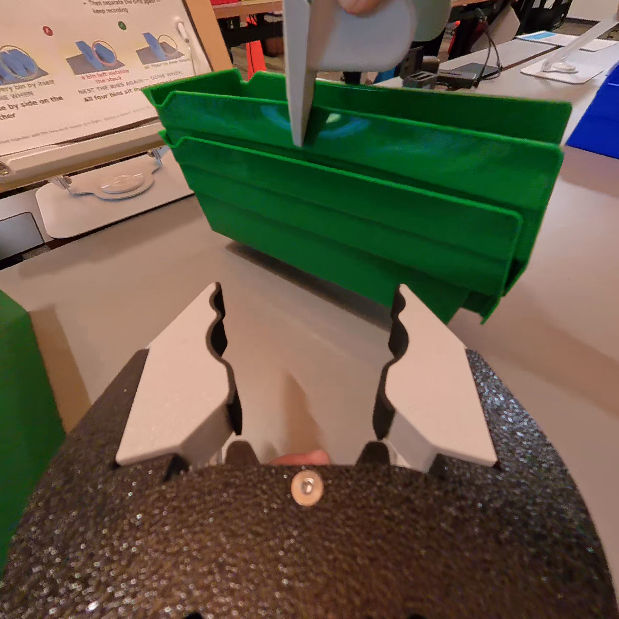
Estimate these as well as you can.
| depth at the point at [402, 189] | 14.0 centimeters |
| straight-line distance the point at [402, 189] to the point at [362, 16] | 7.4 centimeters |
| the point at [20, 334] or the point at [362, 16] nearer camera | the point at [362, 16] |
